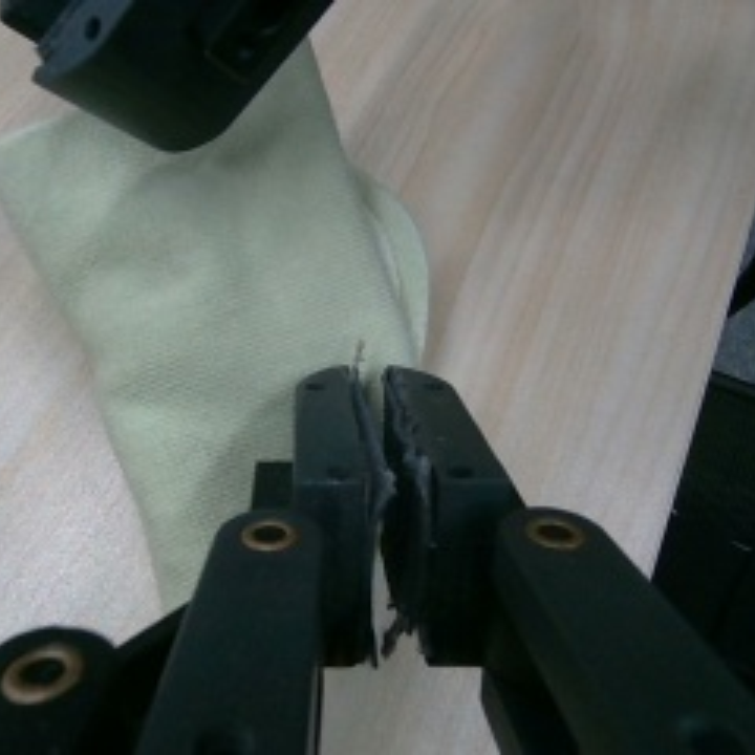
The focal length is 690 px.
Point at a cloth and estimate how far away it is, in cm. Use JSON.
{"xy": [228, 259], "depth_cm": 11.9}
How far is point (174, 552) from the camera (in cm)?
10.2
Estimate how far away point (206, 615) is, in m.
0.056
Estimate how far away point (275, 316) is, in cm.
12.0
